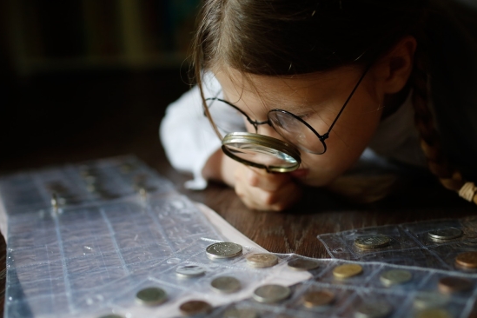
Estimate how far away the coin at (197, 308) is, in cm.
53.5
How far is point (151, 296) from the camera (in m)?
0.558
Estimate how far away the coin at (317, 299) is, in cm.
53.6
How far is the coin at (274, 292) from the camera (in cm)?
55.1
